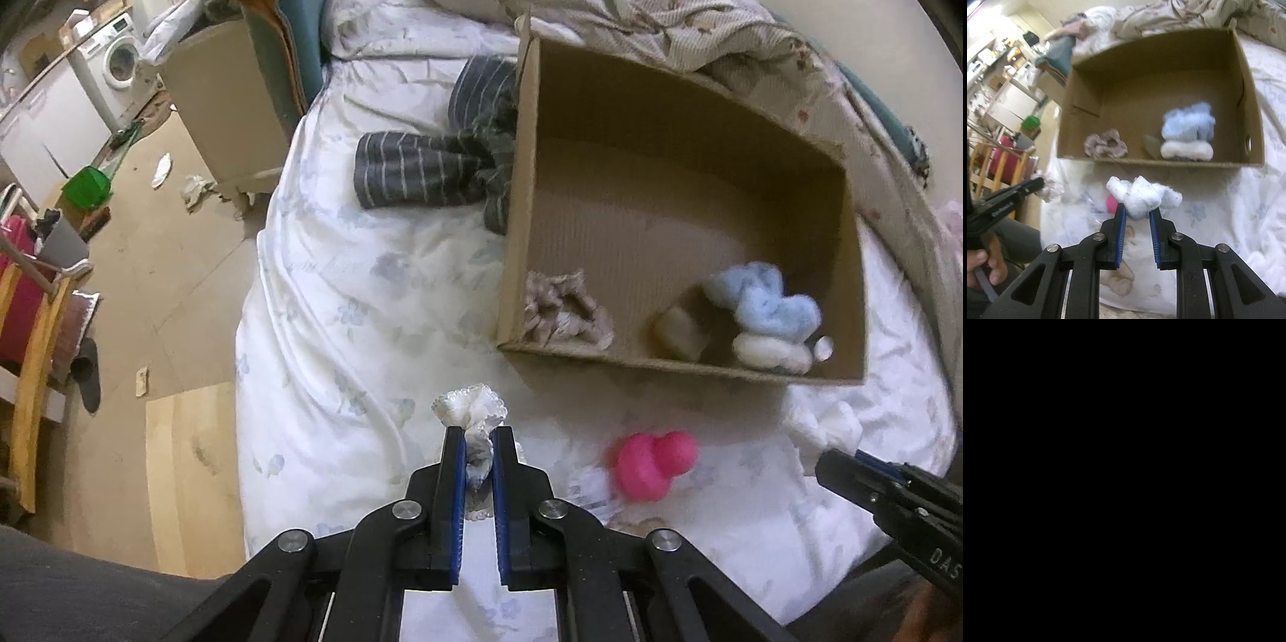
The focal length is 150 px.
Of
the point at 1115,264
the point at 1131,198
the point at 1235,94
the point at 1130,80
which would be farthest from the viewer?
the point at 1130,80

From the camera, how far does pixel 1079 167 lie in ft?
1.06

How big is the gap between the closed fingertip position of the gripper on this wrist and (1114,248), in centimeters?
5.7

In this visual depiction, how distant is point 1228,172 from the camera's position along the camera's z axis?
0.605ft

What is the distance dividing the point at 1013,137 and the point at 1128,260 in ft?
6.77

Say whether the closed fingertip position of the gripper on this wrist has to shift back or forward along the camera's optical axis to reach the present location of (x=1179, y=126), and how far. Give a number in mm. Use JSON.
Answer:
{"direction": "forward", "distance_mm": 35}

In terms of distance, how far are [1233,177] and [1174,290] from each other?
0.18m

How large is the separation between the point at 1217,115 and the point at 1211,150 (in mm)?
93

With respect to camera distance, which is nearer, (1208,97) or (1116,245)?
(1116,245)

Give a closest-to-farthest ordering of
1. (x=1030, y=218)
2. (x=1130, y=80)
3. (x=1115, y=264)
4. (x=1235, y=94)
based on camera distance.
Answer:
(x=1115, y=264) < (x=1235, y=94) < (x=1130, y=80) < (x=1030, y=218)

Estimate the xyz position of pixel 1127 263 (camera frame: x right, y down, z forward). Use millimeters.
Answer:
(-2, 157, 190)

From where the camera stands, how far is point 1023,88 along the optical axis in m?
2.04

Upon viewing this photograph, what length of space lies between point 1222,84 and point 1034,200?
1.50 m

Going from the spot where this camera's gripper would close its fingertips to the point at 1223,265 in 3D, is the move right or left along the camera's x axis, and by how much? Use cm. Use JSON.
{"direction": "right", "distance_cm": 3.4}

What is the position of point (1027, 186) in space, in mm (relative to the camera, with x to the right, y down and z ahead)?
(-143, 36, 179)

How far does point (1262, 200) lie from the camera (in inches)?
5.42

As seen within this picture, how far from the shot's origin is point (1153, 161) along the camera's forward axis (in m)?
0.16

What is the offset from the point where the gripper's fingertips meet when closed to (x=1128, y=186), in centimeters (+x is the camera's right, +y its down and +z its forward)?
(-0.9, -2.2, 0.7)

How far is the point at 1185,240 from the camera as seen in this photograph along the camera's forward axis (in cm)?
7.1

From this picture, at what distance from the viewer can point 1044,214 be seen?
323mm

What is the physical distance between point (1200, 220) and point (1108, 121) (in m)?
0.25

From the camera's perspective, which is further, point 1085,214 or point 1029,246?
point 1029,246

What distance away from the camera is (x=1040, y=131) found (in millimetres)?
1771

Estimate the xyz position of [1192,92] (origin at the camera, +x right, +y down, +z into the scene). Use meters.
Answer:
(0.112, -0.118, 0.226)

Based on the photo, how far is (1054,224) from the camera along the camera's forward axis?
0.29 metres

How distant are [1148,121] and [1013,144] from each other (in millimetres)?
1944

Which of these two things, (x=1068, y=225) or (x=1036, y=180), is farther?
(x=1068, y=225)
